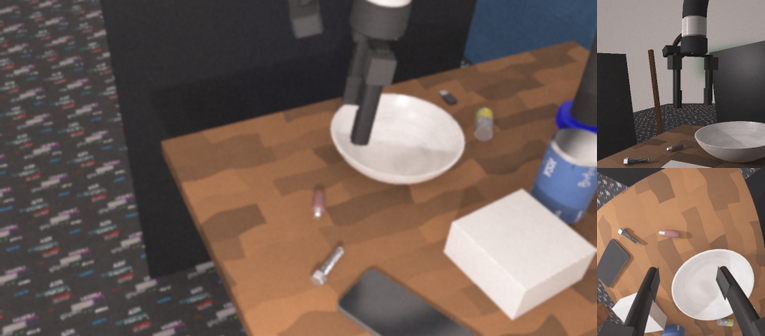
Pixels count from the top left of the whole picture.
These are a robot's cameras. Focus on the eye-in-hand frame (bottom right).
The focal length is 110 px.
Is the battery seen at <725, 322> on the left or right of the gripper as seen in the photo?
right
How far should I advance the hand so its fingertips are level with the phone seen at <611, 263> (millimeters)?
118
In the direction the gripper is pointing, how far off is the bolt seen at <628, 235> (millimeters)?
117
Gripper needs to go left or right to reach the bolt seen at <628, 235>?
left
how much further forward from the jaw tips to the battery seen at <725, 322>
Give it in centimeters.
6
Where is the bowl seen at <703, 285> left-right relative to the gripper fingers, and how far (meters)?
right by 0.05
